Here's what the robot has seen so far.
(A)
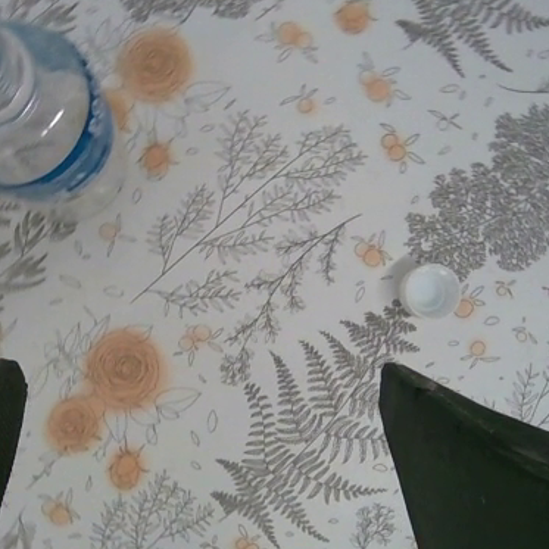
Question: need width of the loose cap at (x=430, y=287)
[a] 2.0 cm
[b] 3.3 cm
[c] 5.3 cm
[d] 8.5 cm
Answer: b

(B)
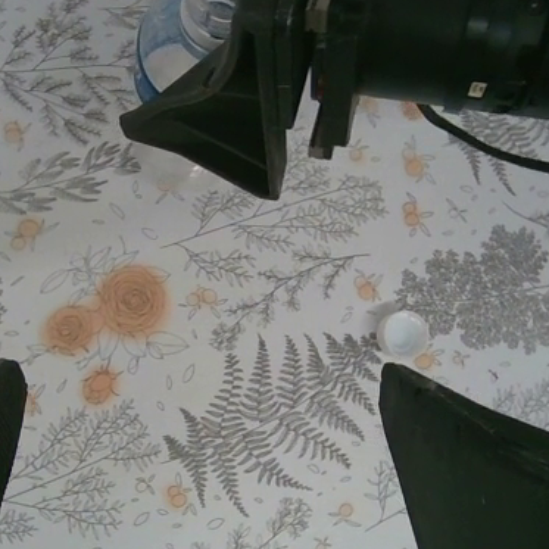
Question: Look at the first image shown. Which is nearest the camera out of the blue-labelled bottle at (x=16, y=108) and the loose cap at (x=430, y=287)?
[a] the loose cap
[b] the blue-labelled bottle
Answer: b

